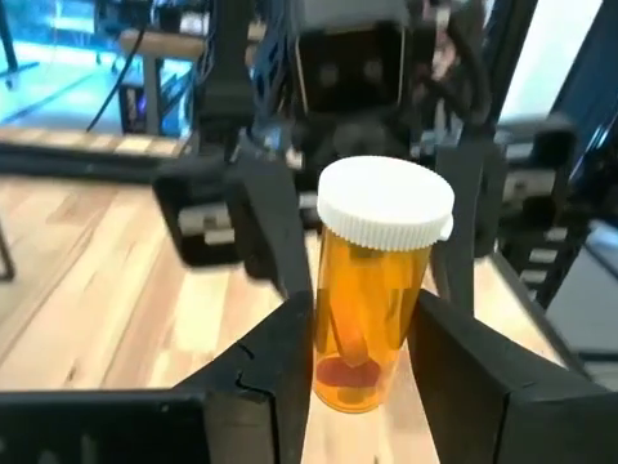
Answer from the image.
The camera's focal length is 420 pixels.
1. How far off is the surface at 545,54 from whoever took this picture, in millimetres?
around 2897 mm
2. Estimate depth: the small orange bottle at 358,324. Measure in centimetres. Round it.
around 9 cm
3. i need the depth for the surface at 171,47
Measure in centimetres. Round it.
around 174 cm
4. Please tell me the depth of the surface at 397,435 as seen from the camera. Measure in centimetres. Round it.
around 31 cm
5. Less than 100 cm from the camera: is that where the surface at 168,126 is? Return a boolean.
false
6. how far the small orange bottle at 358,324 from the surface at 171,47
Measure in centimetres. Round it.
around 192 cm
